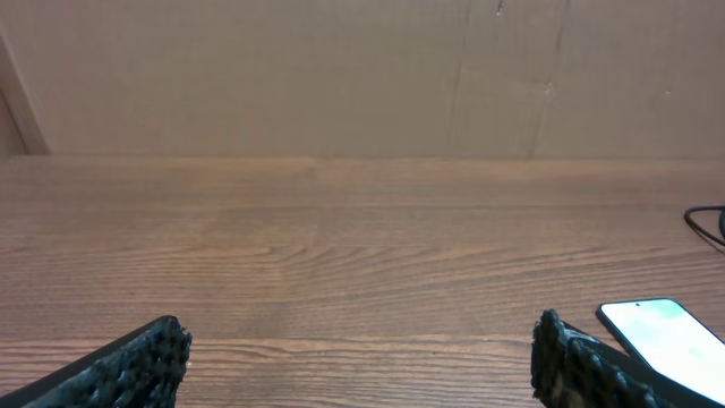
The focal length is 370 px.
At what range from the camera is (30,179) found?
539 millimetres

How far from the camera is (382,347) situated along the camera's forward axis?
0.963ft

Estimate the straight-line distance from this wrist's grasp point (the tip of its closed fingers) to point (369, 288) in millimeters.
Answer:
260

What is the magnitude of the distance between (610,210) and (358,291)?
0.364 metres

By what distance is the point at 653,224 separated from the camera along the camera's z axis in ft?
1.484

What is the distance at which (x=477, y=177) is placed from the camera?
561 mm

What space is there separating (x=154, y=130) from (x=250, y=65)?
0.198m

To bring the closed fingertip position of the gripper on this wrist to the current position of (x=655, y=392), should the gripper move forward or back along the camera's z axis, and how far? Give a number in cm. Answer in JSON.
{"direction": "back", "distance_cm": 3.7}

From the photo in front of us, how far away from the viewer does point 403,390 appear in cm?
26.2

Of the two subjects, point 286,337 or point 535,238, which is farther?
point 535,238

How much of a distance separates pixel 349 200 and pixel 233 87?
260mm

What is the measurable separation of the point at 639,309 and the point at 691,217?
0.805 feet

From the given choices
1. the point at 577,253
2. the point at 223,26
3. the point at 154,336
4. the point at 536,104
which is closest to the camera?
the point at 154,336

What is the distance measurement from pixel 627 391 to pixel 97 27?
0.689m

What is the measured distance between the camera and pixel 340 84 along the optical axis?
1.864 ft

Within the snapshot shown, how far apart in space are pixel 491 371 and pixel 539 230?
222mm

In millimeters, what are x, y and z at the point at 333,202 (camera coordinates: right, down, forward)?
(-40, -3, 490)

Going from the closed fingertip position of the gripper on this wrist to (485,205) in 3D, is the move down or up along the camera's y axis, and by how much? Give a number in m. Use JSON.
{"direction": "up", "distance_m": 0.032}

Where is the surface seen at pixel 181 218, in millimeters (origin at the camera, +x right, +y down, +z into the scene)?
(-224, 17, 453)

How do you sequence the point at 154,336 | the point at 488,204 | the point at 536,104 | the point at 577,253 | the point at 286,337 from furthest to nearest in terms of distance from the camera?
the point at 536,104, the point at 488,204, the point at 577,253, the point at 286,337, the point at 154,336

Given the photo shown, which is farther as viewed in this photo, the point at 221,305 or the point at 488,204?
the point at 488,204

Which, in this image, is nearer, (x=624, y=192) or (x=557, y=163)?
(x=624, y=192)

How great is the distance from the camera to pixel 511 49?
550mm

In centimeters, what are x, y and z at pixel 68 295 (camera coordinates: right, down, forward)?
(-27.4, 8.4, 33.8)

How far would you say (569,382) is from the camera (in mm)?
81

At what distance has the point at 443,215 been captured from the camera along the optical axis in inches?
18.32

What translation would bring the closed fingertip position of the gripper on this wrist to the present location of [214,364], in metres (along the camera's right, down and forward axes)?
(-0.112, 0.087, 0.182)
